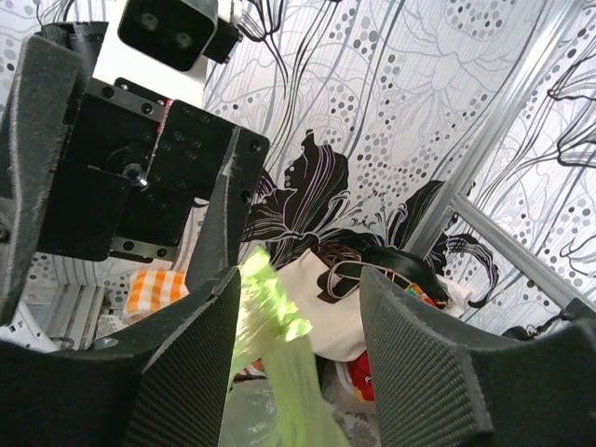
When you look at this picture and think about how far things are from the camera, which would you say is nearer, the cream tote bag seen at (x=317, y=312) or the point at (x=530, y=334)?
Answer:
The point at (x=530, y=334).
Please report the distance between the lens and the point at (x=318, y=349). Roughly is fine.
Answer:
Roughly 72 centimeters.
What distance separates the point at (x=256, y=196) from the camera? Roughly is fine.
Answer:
Its depth is about 79 centimeters.
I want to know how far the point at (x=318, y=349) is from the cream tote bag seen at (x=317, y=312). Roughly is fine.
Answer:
Straight line: 9 centimeters.
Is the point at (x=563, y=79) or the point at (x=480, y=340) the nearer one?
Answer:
The point at (x=480, y=340), by the look of it.
